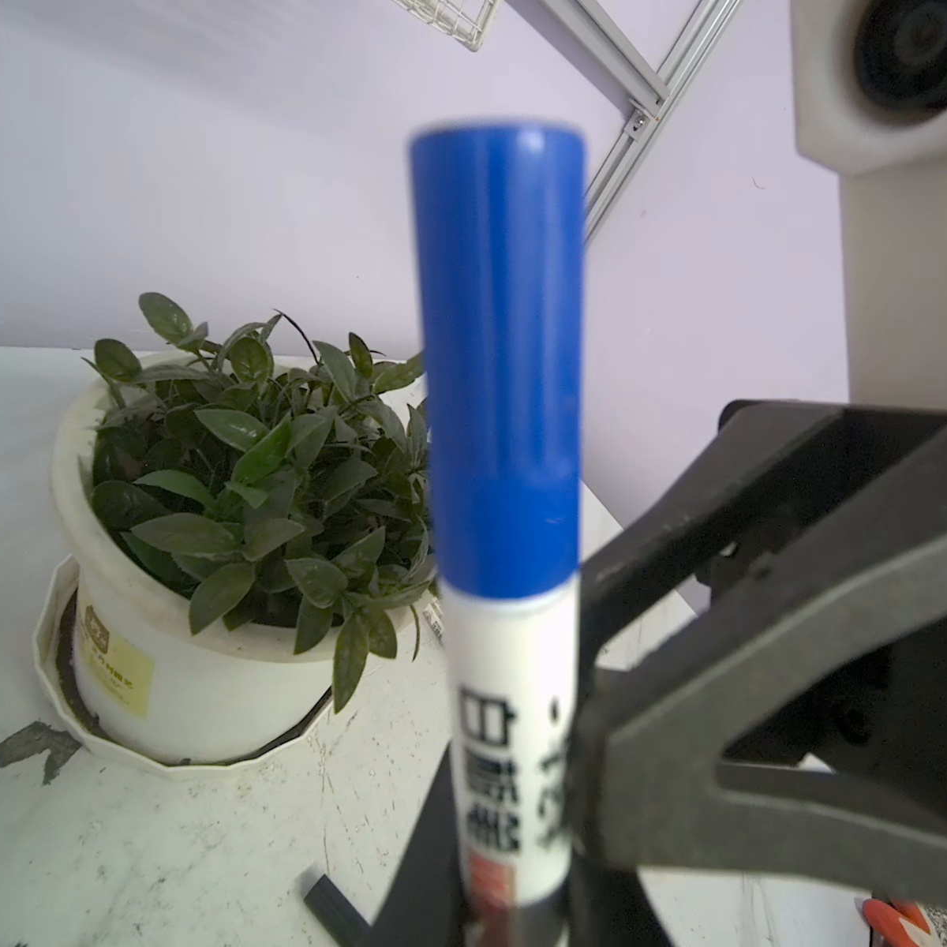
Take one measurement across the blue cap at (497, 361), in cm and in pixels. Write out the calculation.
True size ≈ 1.3 cm
Edge pixels: (425, 366), (580, 357)
Apparent size = √((580 - 425)² + (366 - 357)²) = 155 px
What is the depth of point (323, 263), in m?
0.517
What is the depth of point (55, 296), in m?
0.390
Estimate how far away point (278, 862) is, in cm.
26.5
